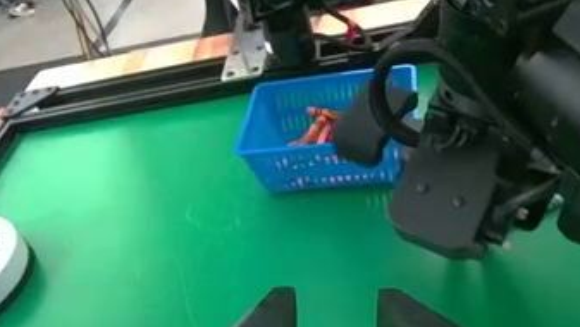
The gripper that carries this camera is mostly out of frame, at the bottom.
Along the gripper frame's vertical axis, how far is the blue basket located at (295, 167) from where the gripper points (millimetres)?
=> Down by 69 mm.
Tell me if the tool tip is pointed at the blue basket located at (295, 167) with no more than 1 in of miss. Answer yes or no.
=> No.
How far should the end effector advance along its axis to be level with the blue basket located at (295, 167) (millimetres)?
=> About 364 mm.
